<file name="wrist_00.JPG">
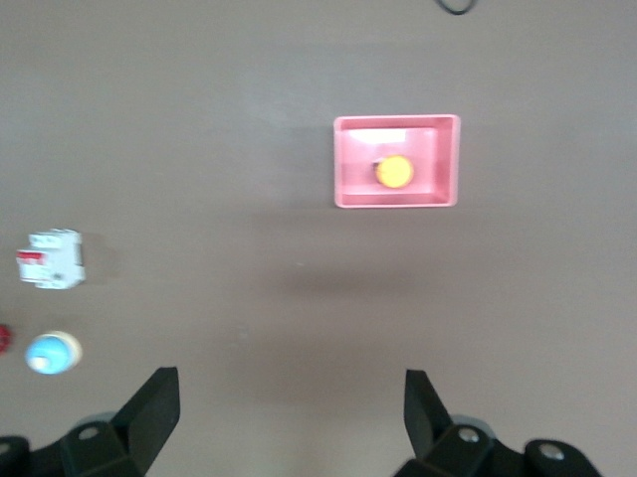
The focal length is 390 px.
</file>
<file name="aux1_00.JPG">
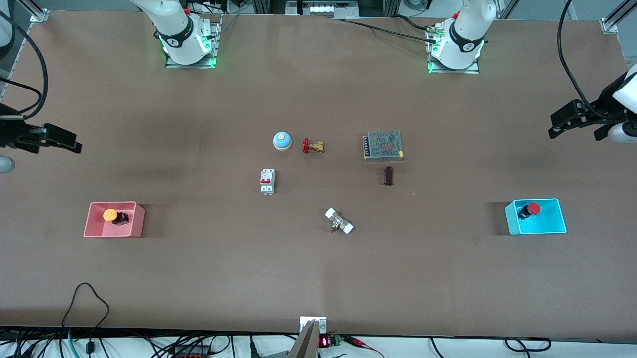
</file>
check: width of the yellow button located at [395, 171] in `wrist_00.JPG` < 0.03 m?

No

